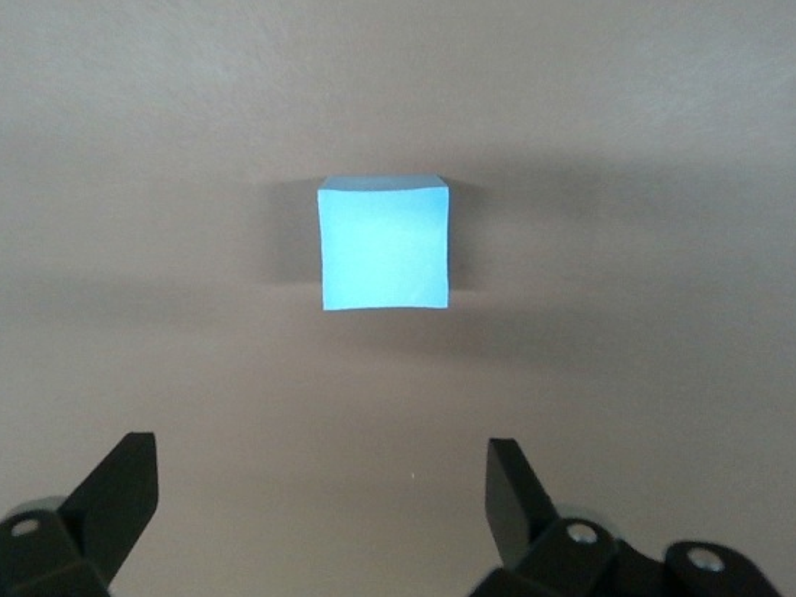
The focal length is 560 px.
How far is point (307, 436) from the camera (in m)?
0.36
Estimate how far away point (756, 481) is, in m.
0.35
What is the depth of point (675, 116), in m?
0.30
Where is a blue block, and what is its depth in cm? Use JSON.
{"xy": [384, 223], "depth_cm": 26.4}
